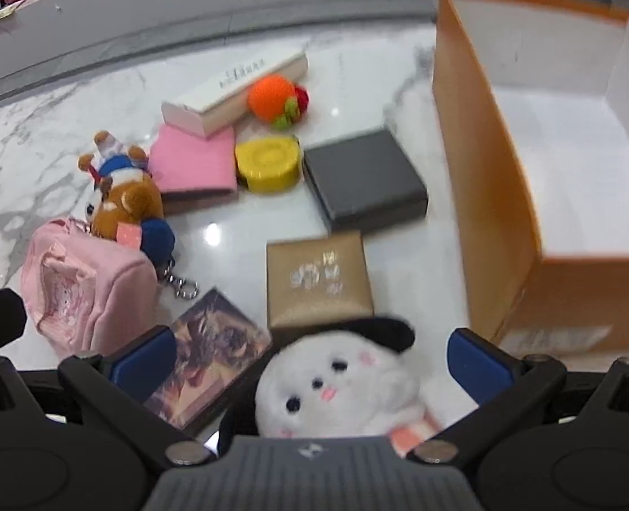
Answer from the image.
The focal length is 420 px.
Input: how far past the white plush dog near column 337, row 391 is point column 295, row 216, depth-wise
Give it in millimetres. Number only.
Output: 137
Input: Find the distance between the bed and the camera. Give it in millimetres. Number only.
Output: Not in view
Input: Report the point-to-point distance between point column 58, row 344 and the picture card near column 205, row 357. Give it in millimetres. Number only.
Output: 104
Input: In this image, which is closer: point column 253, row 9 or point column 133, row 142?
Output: point column 133, row 142
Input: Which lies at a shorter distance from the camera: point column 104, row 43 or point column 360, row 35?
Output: point column 360, row 35
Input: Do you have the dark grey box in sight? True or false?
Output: True
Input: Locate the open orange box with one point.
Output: column 602, row 166
